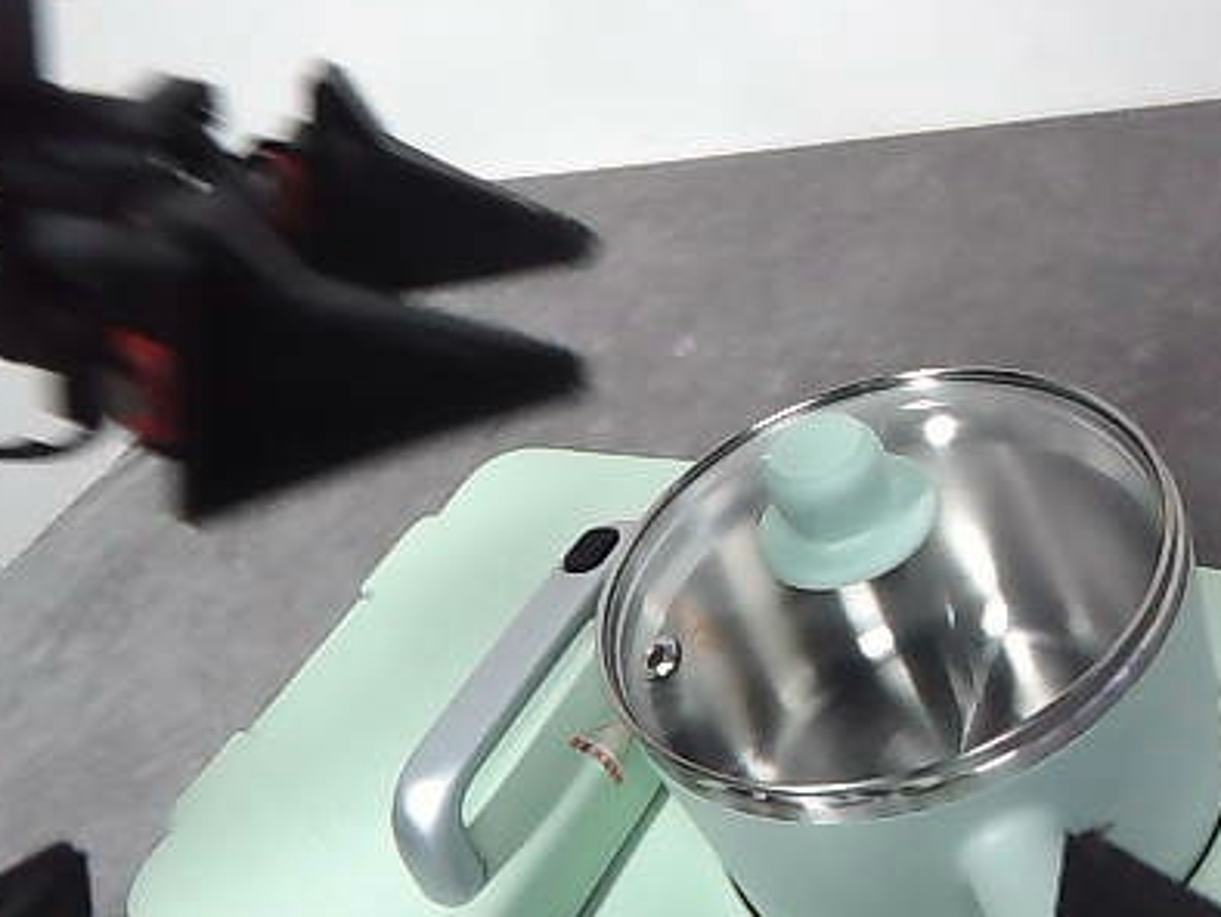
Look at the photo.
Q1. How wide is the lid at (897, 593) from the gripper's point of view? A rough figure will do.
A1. 4in

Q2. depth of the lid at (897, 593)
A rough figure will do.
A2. 14in

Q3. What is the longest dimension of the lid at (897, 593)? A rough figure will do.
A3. 6in

